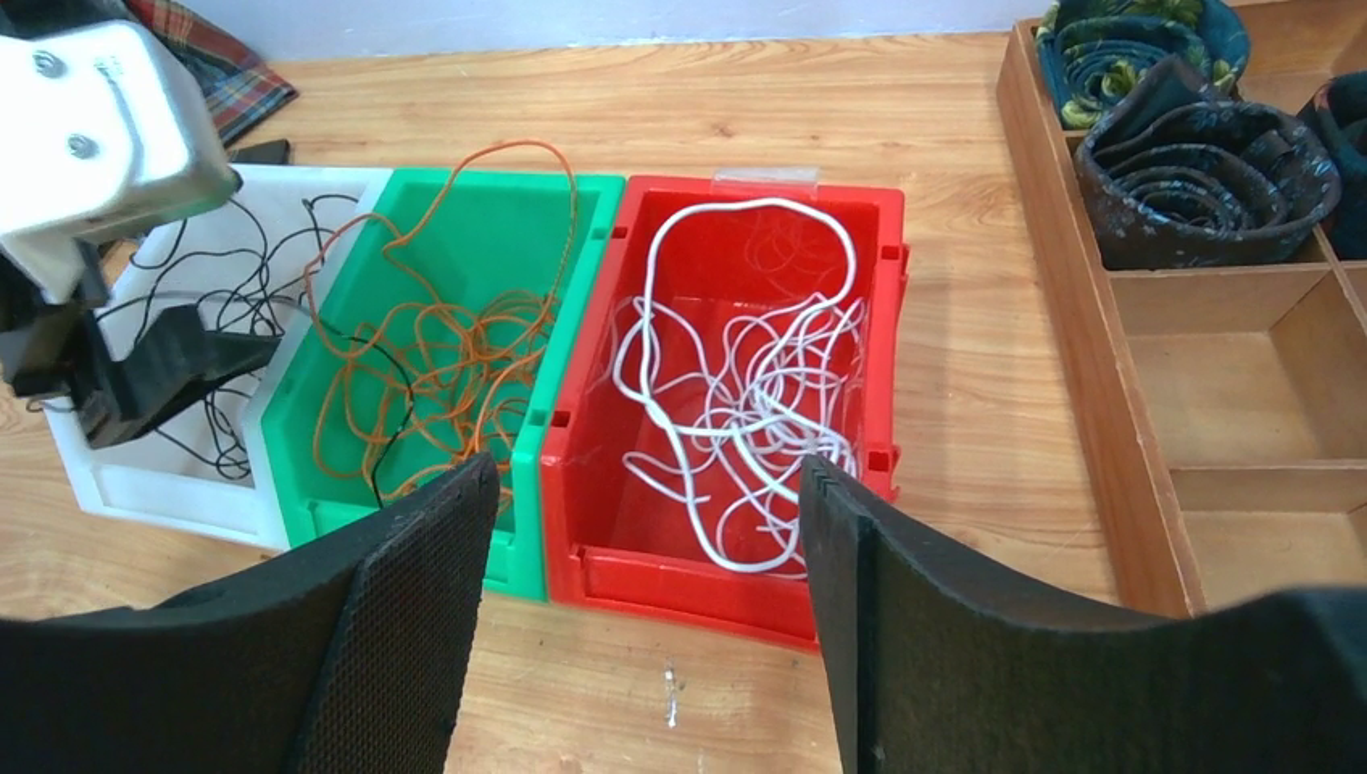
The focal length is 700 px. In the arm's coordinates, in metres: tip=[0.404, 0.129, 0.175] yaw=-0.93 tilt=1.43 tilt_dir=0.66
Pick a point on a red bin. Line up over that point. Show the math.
Red bin: at (703, 570)
Spot straight below the gripper: (714, 616)
Gap right in the image ≈ -0.002 m
Gap up in the image ≈ 0.014 m
Image right, in the arm's axes = (cos(yaw), sin(yaw)) = (cos(-0.93), sin(-0.93)) = (0.598, -0.802)
Image up, in the arm's axes = (-sin(yaw), cos(yaw)) = (0.802, 0.598)
Move = gap right * image right + gap up * image up = -0.002 * (0.598, -0.802) + 0.014 * (0.802, 0.598) = (0.010, 0.010) m
New position = tip + move = (0.404, 0.129) + (0.010, 0.010) = (0.414, 0.139) m
Distance to move = sqrt(0.010^2 + 0.010^2) = 0.014 m
Lined up already (within 0.02 m)? 0.014 < 0.02, so yes
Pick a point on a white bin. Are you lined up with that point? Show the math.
White bin: at (178, 484)
Spot straight below the gripper: (714, 616)
Gap right in the image ≈ -0.241 m
Gap up in the image ≈ 0.062 m
Image right, in the arm's axes = (cos(yaw), sin(yaw)) = (cos(-0.93), sin(-0.93)) = (0.598, -0.802)
Image up, in the arm's axes = (-sin(yaw), cos(yaw)) = (0.802, 0.598)
Move = gap right * image right + gap up * image up = -0.241 * (0.598, -0.802) + 0.062 * (0.802, 0.598) = (-0.094, 0.230) m
New position = tip + move = (0.404, 0.129) + (-0.094, 0.230) = (0.310, 0.359) m
Distance to move = sqrt((-0.094)^2 + 0.230^2) = 0.248 m
Lined up (within 0.02 m)? 0.248 >= 0.02, so no
